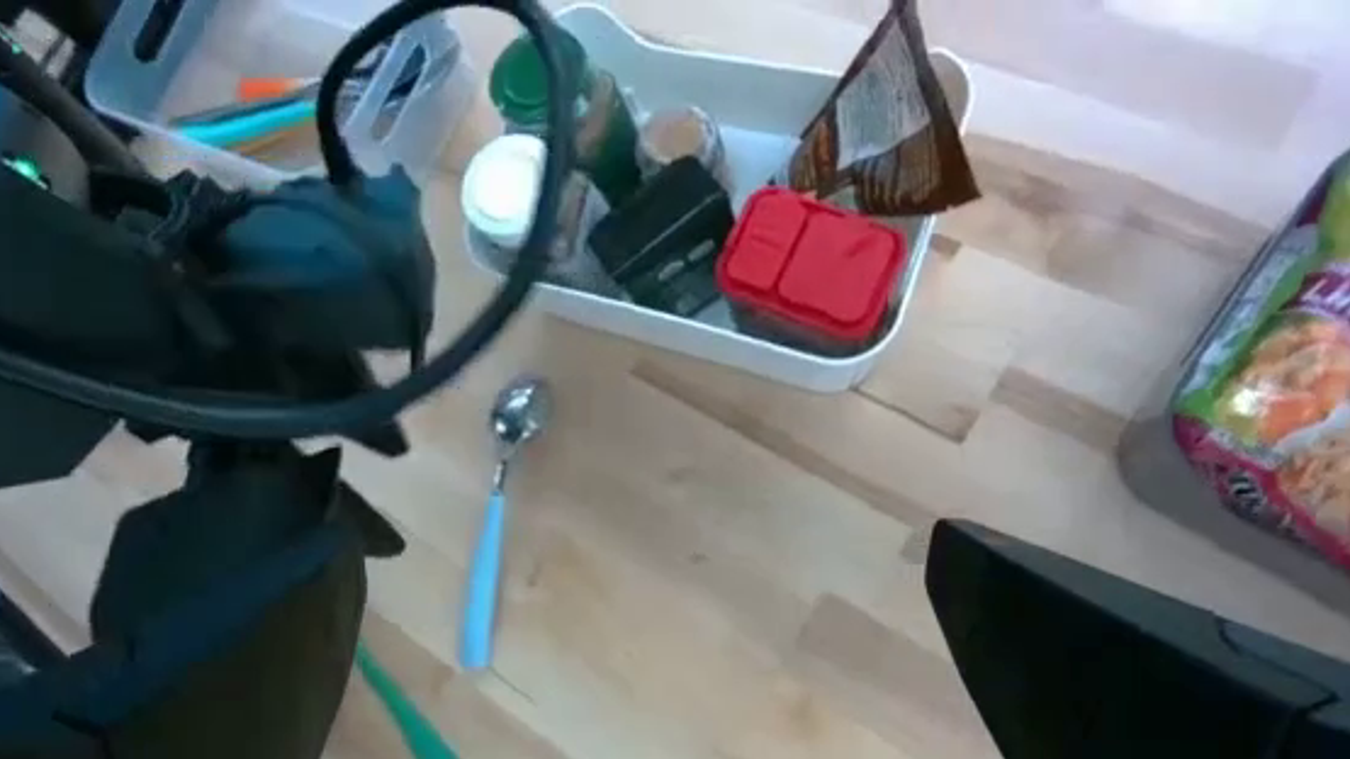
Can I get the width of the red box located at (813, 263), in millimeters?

67 millimeters

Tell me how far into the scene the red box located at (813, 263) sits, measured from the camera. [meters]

0.303 meters

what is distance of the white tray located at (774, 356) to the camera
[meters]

0.318 meters

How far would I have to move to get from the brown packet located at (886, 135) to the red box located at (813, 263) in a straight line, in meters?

0.068 meters

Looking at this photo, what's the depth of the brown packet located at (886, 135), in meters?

0.319 meters

